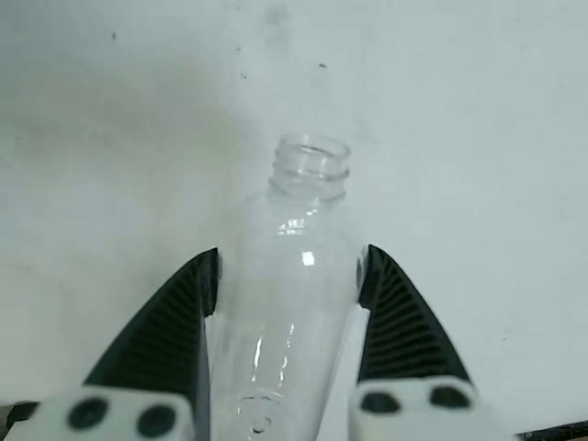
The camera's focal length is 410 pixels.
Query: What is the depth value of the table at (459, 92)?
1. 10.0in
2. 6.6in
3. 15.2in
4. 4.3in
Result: 2. 6.6in
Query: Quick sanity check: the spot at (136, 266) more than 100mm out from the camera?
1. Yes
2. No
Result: 1. Yes
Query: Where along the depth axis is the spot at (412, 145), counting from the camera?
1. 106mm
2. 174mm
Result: 2. 174mm
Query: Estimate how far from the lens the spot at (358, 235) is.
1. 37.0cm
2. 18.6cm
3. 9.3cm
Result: 2. 18.6cm
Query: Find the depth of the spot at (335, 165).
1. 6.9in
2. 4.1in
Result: 1. 6.9in
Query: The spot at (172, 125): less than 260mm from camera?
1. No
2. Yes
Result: 2. Yes
